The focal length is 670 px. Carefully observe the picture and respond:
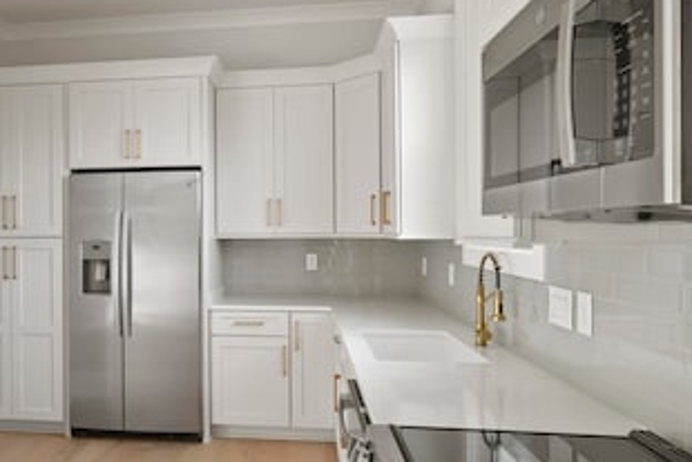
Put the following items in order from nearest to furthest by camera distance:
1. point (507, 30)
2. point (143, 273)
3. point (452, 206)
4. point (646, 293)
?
point (507, 30)
point (646, 293)
point (452, 206)
point (143, 273)

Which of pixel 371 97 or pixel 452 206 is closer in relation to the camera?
pixel 452 206

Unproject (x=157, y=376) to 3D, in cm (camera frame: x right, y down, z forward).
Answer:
(-115, 88, 395)

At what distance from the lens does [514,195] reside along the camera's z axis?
134 cm

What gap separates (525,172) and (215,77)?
3.24m

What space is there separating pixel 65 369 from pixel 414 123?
2568 mm

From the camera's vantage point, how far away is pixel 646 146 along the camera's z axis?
33.5 inches

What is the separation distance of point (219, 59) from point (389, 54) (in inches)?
58.7

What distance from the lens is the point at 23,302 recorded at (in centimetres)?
397

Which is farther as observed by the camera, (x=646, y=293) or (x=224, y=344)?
(x=224, y=344)

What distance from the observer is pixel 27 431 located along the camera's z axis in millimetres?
4010

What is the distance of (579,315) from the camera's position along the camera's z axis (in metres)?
1.96

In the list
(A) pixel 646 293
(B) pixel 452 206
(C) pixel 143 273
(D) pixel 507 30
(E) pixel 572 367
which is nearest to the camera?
(D) pixel 507 30

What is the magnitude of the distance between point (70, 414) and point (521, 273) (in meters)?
3.01

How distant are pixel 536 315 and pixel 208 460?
2161mm

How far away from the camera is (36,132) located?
13.0ft

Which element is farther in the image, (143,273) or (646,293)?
(143,273)

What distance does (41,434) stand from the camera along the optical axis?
3991mm

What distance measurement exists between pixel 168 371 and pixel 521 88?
320 cm

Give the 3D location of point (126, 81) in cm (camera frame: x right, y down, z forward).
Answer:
(-138, -94, 401)

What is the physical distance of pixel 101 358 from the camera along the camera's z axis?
394 centimetres

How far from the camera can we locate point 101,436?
157 inches

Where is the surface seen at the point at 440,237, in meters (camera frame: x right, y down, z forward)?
(0.40, 0.03, 3.18)
